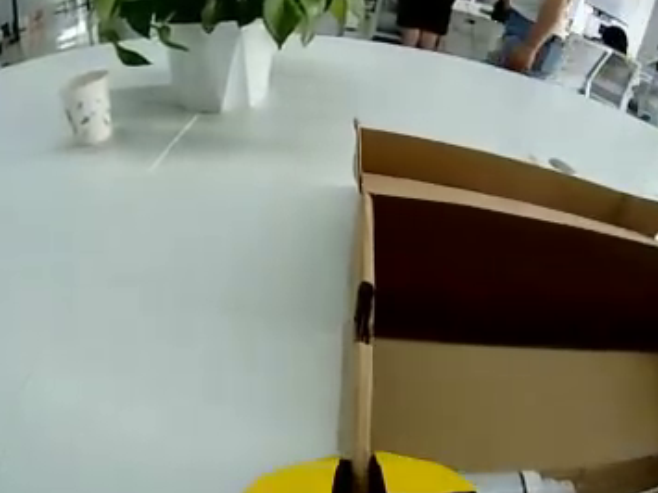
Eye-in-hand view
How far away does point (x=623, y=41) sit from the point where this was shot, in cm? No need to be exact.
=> 217 cm
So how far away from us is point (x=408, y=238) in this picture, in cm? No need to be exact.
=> 20 cm
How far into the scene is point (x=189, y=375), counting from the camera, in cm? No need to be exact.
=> 21 cm
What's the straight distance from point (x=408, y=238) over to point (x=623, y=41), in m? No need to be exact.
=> 3.47 m
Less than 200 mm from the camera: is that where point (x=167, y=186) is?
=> No
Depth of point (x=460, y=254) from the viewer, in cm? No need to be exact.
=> 21 cm
